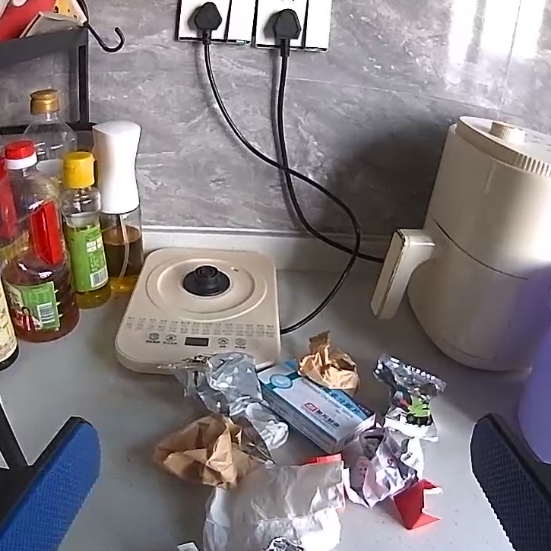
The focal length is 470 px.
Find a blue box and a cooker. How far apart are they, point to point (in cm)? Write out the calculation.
Blue box: at (318, 411), depth: about 40.4 cm
Cooker: at (201, 308), depth: about 51.7 cm
Offset in the image plane: about 15.0 cm
Depth offset = 51.7 - 40.4 = 11.3 cm
Distance = sqrt(offset in the image plane^2 + depth offset^2) = sqrt(15.0^2 + 11.3^2) = 18.8 cm
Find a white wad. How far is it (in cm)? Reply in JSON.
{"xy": [273, 510], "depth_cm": 31.3}
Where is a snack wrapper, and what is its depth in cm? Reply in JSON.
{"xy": [410, 396], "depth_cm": 40.9}
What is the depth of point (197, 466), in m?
0.337
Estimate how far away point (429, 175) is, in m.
0.619
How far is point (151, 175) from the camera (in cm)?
57.9
